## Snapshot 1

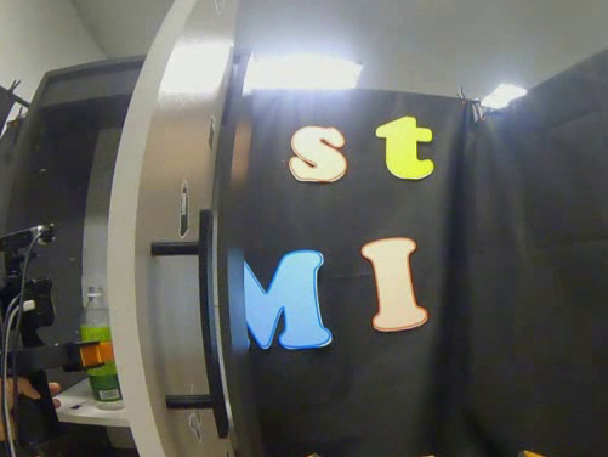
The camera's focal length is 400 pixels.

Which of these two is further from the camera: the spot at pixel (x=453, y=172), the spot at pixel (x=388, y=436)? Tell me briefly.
the spot at pixel (x=453, y=172)

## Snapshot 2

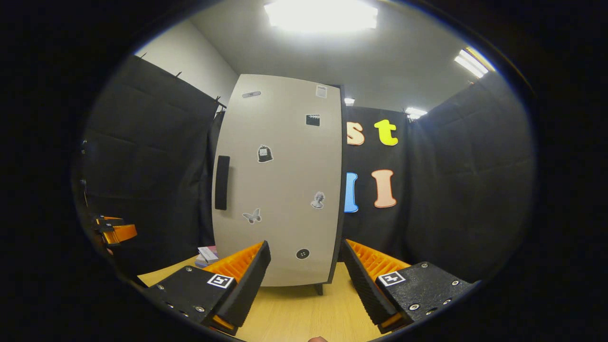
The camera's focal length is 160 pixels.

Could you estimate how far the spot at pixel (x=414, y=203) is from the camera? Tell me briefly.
Somewhere near 242 mm.

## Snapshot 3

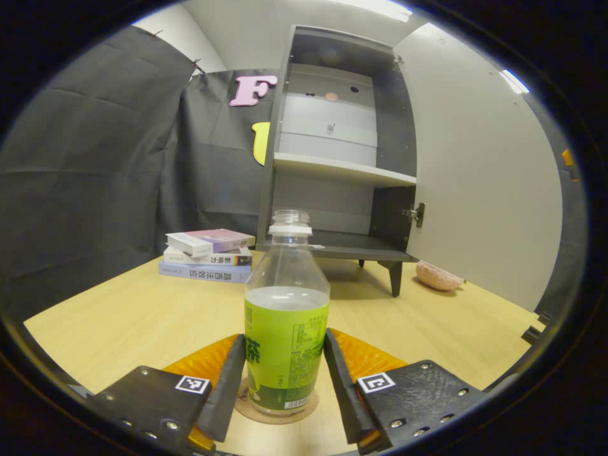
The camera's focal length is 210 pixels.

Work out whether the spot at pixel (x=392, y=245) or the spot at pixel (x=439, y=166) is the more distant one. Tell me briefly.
It's the spot at pixel (x=392, y=245).

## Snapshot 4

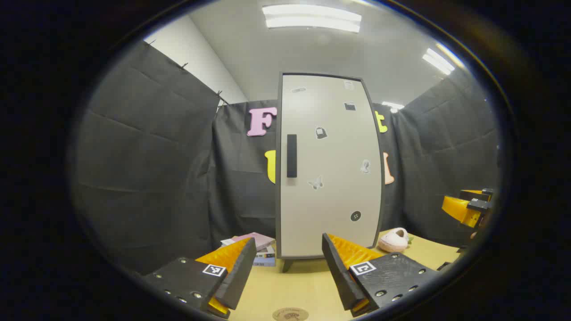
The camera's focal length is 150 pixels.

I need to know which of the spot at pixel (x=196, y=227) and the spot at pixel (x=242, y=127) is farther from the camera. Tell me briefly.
Looks like the spot at pixel (x=242, y=127).

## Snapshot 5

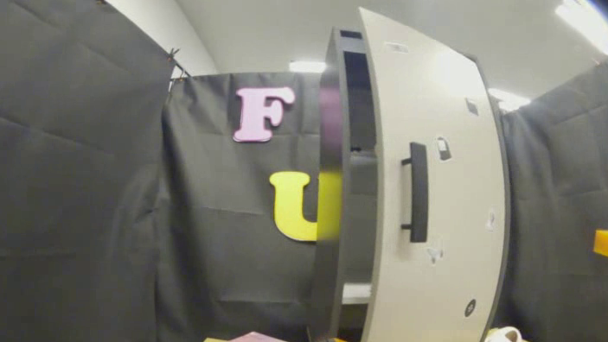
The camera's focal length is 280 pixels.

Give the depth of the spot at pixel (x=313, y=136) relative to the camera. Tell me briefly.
Maybe 1267 mm.

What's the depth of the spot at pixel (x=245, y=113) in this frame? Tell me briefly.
Depth: 1306 mm.

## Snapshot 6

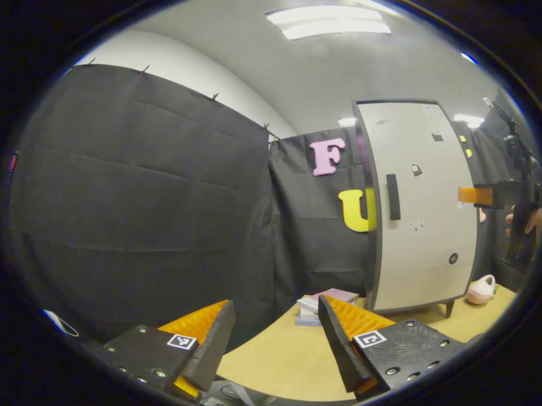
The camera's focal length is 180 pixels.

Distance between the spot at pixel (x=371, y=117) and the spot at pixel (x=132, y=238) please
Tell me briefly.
Roughly 1069 mm.

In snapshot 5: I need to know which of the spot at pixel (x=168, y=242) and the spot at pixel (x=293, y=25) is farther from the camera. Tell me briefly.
Looks like the spot at pixel (x=293, y=25).

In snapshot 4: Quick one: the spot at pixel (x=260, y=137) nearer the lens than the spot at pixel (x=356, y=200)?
no

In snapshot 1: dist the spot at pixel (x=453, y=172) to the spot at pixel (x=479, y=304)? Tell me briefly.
Around 143 mm, point to point.

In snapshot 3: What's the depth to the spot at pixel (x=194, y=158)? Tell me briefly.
It's about 889 mm away.

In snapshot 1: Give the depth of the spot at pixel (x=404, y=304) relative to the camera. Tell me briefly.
The spot at pixel (x=404, y=304) sits about 313 mm away.

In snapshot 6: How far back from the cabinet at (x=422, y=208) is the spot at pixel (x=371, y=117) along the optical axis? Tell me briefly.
Roughly 117 mm farther from the camera.

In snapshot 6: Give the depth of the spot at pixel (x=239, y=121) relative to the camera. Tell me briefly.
Looks like 1247 mm.

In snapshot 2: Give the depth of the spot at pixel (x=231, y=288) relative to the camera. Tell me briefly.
Around 52 mm.

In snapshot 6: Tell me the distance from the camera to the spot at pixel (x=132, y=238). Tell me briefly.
Maybe 542 mm.

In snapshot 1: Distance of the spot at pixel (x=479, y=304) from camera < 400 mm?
yes

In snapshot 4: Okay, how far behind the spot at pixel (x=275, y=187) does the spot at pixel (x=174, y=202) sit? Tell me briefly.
217 mm behind.

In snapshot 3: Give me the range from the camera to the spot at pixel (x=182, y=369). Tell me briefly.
Depth: 66 mm.

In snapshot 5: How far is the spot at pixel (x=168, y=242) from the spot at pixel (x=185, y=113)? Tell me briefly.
About 726 mm apart.

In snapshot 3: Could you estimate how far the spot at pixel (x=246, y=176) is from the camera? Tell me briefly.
Estimated at 943 mm.

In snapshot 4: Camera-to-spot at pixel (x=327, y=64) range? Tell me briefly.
Its depth is about 1857 mm.

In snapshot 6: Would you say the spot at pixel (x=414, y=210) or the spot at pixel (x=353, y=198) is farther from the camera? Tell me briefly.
The spot at pixel (x=353, y=198), it's more distant.

